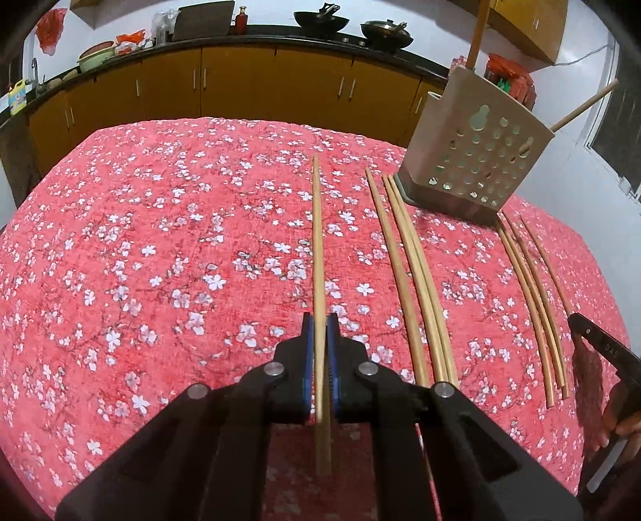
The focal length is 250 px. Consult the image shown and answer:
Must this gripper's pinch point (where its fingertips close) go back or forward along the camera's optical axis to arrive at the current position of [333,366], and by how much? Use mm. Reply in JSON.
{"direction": "back", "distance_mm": 50}

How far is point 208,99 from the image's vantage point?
1.014m

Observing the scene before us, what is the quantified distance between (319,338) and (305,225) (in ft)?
0.311

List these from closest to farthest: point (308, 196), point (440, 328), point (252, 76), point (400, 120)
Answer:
point (440, 328)
point (308, 196)
point (252, 76)
point (400, 120)

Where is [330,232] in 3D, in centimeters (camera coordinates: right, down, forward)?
(0.8, -2.2, 18.2)

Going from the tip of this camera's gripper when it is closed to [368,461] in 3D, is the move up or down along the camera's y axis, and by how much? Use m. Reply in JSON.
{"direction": "down", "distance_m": 0.063}

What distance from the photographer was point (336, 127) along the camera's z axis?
1.227 m

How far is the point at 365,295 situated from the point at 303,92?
4.175 feet

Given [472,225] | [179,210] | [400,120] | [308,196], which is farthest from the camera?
[400,120]

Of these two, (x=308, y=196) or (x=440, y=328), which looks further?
(x=308, y=196)

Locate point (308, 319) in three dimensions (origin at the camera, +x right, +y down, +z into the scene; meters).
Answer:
(-0.005, 0.027, 0.112)

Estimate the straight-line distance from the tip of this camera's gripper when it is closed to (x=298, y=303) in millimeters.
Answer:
18

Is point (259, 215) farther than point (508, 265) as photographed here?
No

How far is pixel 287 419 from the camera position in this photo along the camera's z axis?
0.201 feet

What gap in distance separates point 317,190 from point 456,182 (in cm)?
13.8

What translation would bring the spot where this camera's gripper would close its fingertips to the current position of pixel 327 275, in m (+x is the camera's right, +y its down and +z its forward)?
(0.006, -0.026, 0.026)

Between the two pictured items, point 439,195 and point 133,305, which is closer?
point 133,305

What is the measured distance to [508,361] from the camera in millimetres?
135

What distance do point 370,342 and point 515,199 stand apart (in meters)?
0.435

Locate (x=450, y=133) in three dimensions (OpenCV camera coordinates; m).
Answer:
(0.111, -0.108, 0.167)

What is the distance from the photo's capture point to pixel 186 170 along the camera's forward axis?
0.200 meters

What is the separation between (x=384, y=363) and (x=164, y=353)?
0.392 feet

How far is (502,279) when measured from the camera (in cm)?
19.0

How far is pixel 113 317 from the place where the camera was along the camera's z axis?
10.5 centimetres

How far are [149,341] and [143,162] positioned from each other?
0.666 feet

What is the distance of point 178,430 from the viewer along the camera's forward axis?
45 mm

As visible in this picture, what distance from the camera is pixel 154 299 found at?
120 millimetres
